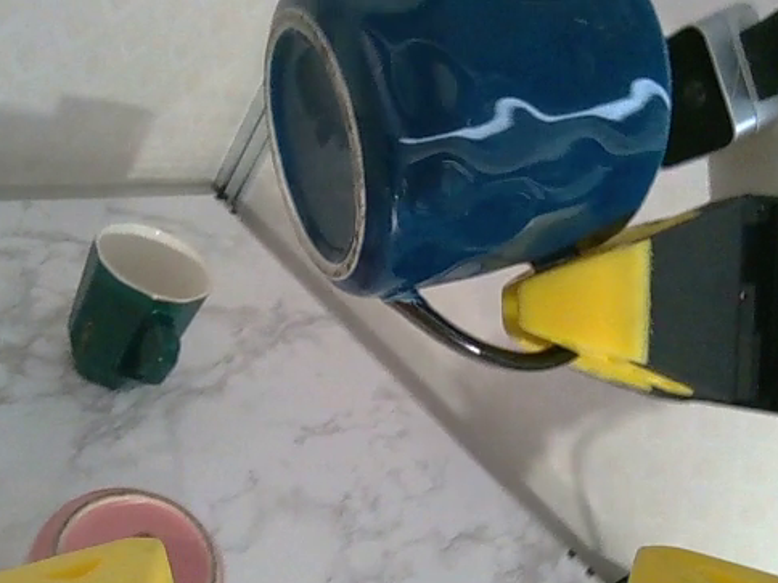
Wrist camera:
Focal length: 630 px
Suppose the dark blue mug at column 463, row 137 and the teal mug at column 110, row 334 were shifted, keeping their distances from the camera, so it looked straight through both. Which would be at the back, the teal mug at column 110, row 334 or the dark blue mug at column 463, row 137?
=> The teal mug.
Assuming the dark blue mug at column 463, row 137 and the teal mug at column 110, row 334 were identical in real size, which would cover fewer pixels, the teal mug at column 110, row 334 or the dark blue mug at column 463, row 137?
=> The teal mug.
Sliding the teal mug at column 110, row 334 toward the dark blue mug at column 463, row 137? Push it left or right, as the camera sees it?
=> Right.
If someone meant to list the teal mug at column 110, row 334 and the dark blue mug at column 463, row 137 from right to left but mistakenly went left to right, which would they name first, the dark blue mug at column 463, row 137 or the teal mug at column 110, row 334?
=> The teal mug.
